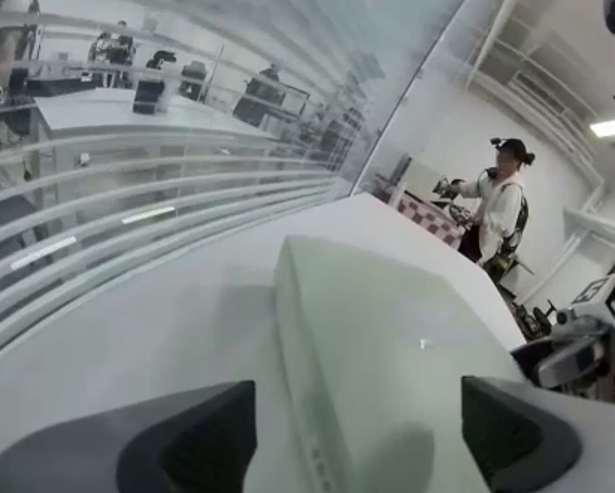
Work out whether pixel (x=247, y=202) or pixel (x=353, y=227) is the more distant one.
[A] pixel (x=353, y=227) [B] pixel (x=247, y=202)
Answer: [A]
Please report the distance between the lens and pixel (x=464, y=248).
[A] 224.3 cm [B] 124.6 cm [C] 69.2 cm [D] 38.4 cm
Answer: [B]
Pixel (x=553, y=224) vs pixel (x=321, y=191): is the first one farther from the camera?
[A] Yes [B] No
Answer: [A]
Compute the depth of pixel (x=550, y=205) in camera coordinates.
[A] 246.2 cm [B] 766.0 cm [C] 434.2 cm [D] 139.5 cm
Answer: [A]
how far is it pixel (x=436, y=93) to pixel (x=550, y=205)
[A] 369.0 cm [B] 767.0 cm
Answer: [A]
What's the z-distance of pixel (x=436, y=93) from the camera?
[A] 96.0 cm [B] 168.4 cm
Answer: [A]
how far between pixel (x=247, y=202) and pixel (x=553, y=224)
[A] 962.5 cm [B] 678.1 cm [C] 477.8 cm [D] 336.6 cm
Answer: [C]
